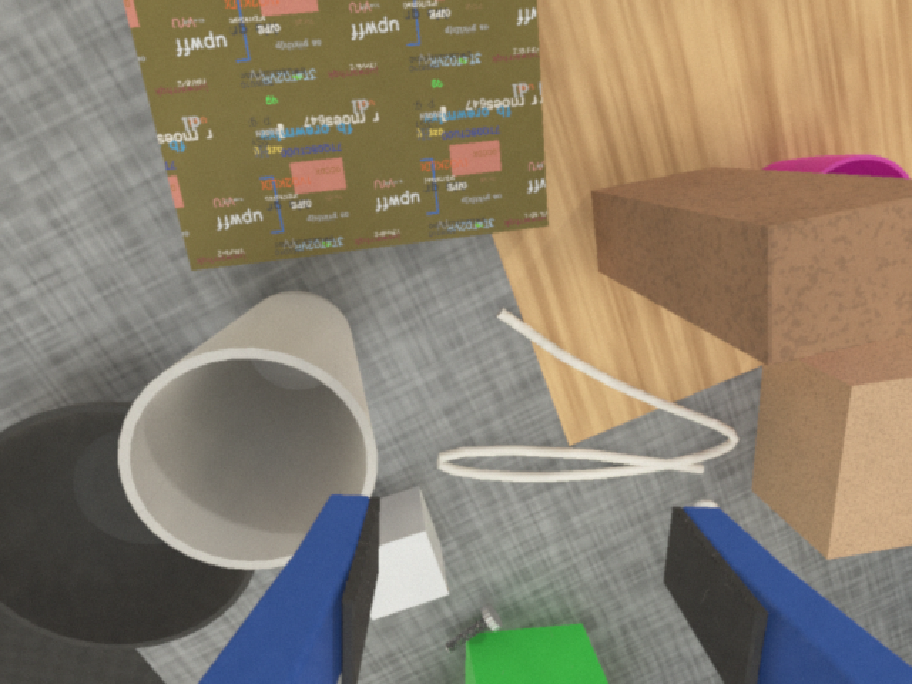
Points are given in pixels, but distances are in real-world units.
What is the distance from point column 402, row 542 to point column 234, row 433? 10 cm
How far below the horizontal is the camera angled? 70°
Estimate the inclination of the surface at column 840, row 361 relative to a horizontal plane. 90°
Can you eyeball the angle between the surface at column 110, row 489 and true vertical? 90°
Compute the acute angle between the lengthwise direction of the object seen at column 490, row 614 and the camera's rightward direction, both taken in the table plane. 37°
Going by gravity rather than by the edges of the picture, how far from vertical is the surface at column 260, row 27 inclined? 90°
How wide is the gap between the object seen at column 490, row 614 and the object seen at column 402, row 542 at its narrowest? 5 cm
